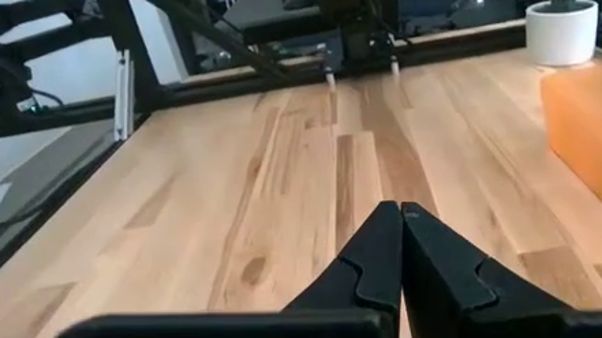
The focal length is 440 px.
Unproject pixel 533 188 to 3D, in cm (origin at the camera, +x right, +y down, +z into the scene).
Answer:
(19.1, 1.7, 34.3)

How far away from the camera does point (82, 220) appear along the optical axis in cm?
46.1

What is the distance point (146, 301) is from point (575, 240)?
0.307 meters

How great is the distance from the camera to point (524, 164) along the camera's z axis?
372 mm

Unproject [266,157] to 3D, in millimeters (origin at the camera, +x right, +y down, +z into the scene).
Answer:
(-35, -13, 492)

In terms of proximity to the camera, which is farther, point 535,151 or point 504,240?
point 535,151

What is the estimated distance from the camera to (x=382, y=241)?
0.080m

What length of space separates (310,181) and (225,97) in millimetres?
314

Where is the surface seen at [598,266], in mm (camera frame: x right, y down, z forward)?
(190, 63, 263)

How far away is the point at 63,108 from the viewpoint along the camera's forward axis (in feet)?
2.730

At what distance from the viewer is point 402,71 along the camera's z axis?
634 millimetres

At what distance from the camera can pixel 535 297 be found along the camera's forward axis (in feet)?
0.191

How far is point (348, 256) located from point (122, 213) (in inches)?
16.67

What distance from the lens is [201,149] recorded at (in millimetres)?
547

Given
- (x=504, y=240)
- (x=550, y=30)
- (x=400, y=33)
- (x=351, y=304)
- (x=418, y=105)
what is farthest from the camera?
(x=400, y=33)

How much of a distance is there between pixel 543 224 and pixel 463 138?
5.76 inches

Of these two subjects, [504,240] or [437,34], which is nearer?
[504,240]

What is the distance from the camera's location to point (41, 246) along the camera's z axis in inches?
17.27

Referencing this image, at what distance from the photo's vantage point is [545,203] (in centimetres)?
32.4

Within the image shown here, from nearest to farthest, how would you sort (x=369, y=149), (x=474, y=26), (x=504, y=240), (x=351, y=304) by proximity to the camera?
(x=351, y=304)
(x=504, y=240)
(x=369, y=149)
(x=474, y=26)

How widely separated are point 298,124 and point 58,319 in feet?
1.020

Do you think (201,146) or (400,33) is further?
(400,33)

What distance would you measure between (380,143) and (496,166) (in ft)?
0.408
